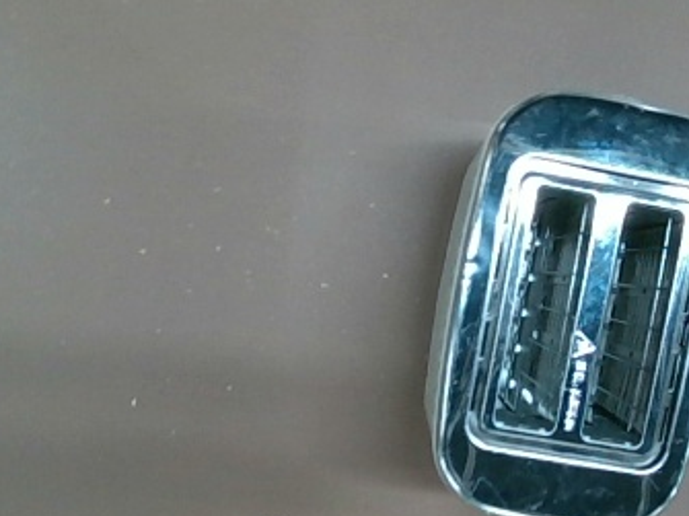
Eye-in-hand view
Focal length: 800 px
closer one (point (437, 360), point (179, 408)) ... point (437, 360)
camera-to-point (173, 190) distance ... 64 cm
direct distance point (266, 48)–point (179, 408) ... 29 cm
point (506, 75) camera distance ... 63 cm
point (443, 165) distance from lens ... 63 cm
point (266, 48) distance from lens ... 64 cm
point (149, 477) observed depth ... 64 cm
